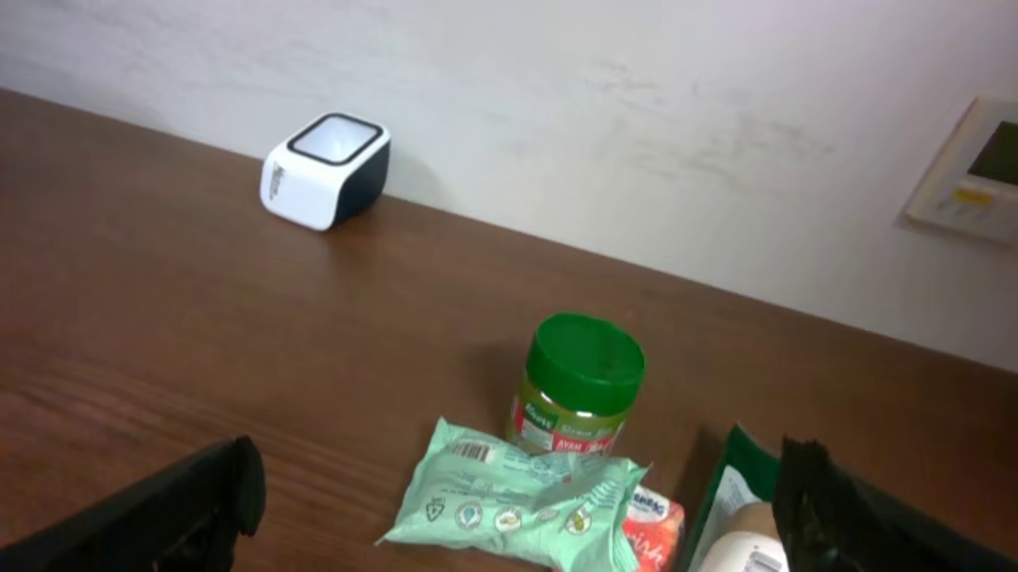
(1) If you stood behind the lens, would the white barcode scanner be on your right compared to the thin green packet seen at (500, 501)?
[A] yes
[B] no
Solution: [B] no
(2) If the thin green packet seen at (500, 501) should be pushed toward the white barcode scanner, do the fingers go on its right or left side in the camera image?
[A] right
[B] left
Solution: [A] right
